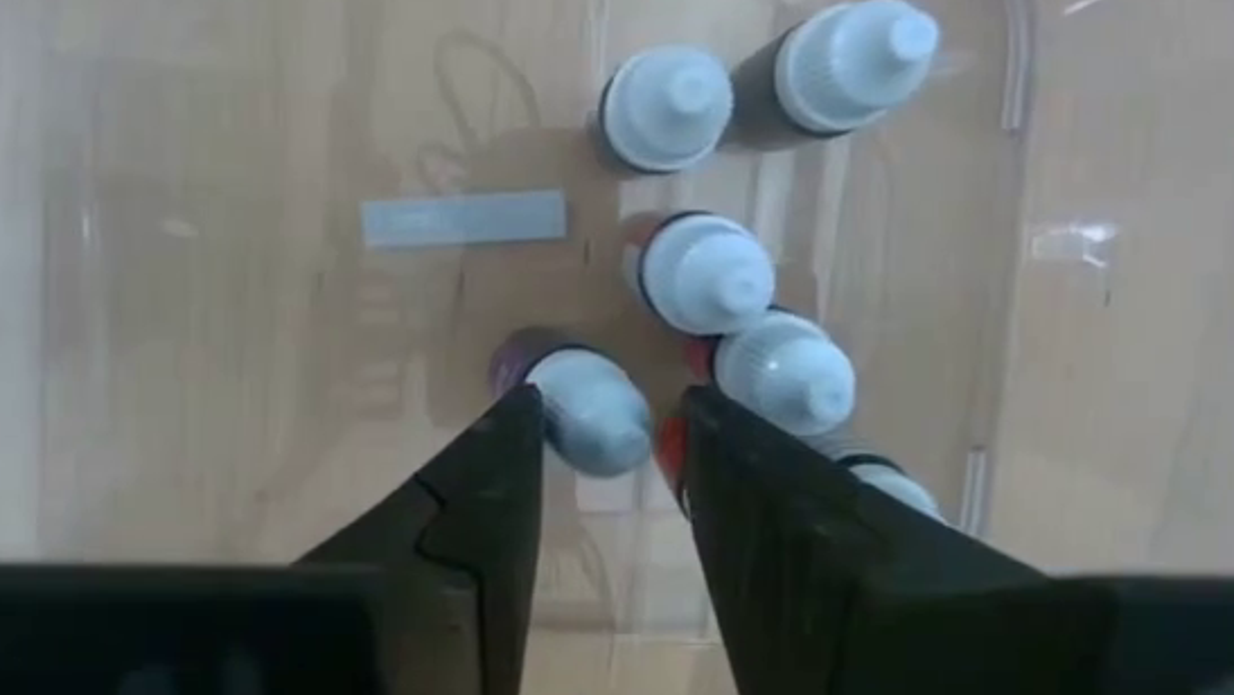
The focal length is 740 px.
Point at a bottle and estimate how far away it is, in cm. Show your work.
Position in the image: (844, 68)
Endpoints: (801, 26), (863, 126)
Span in the image = √((863 − 801)² + (126 − 26)²) = 118 px
Real span ≈ 1.6 cm
Depth = focal length × real span ÷ span in the image = 740 × 1.6 ÷ 118 = 10.0 cm
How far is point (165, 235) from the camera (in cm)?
13.6
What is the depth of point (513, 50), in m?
0.133
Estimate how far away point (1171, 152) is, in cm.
13.6
